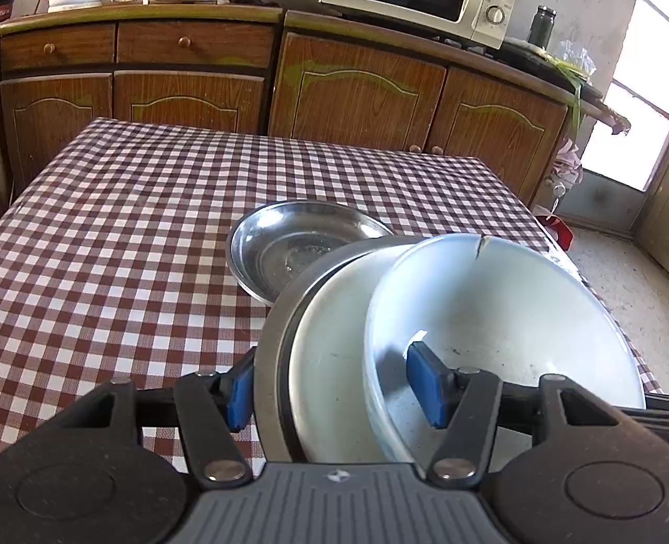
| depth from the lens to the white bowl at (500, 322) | 0.165 metres |
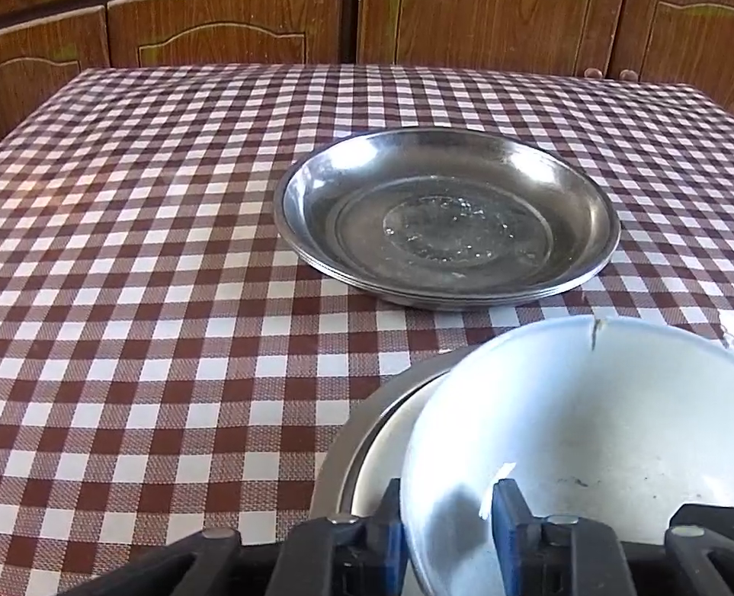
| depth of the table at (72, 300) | 0.310 metres |
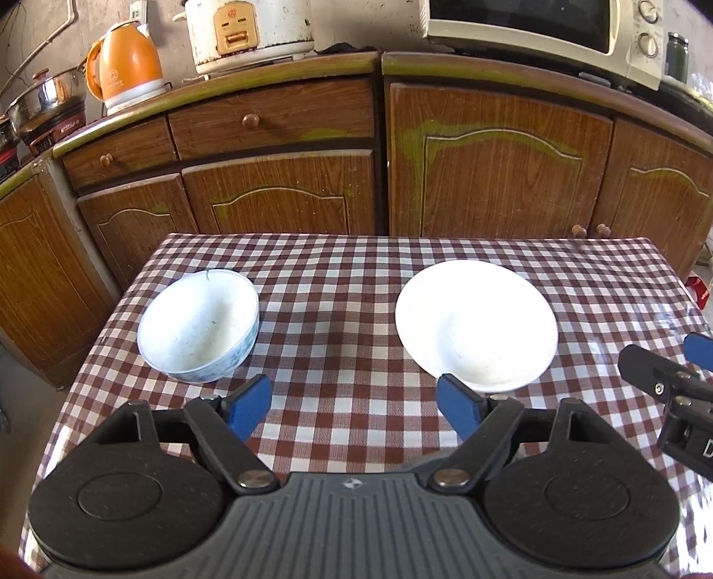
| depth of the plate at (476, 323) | 0.328 metres |
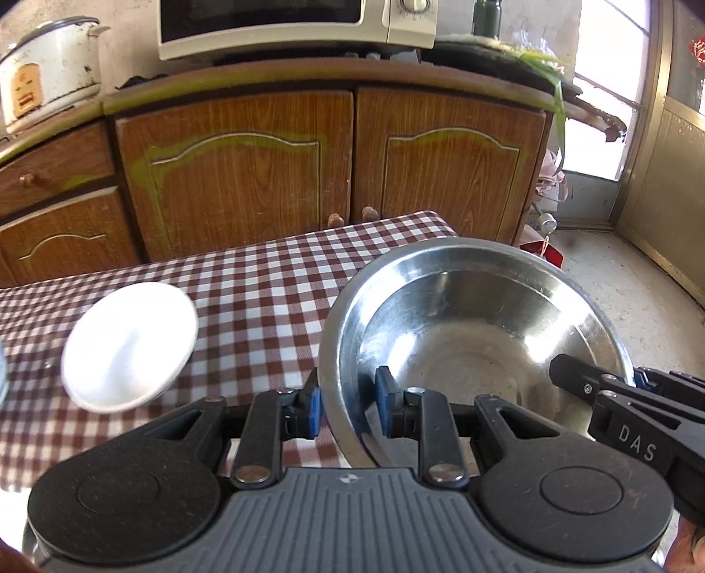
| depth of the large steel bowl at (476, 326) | 0.194 metres |
